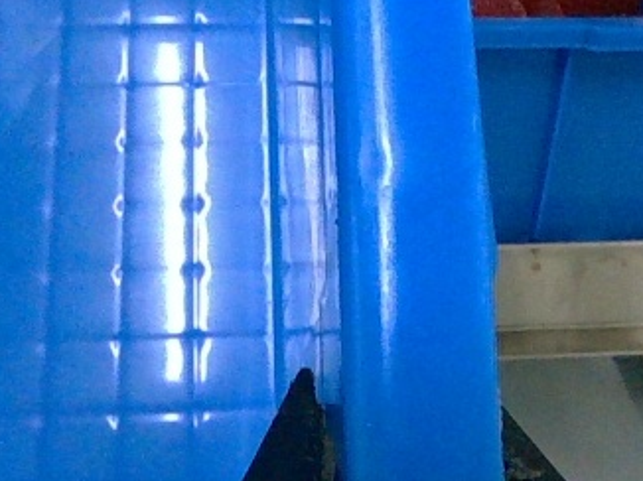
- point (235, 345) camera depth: 235 mm
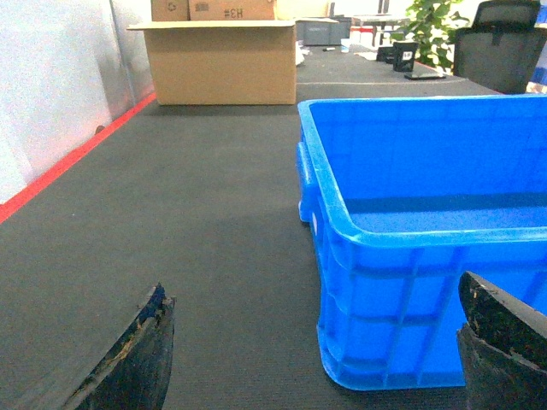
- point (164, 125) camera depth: 931 mm
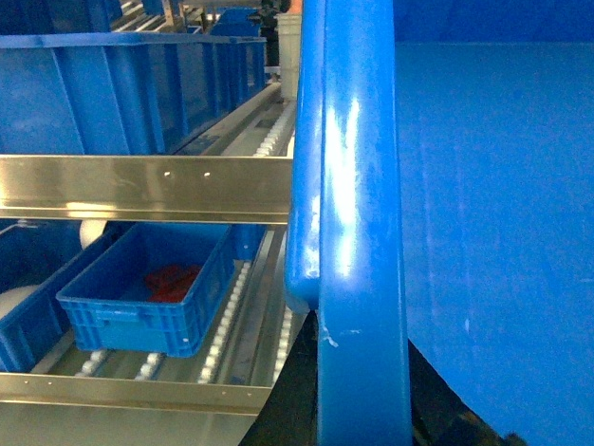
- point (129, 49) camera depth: 478 mm
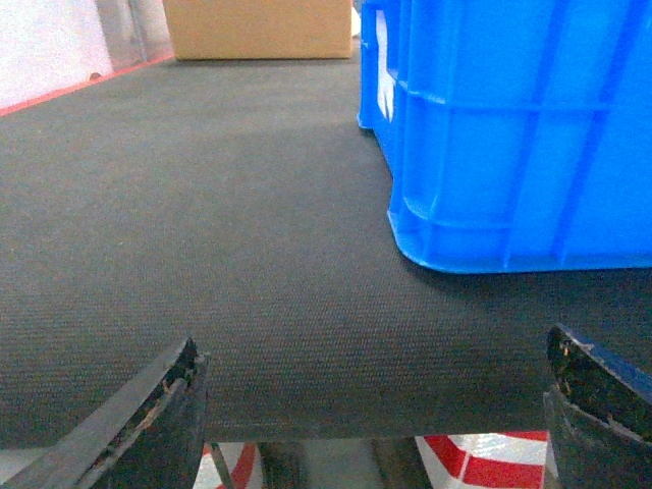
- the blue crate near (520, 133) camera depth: 178 mm
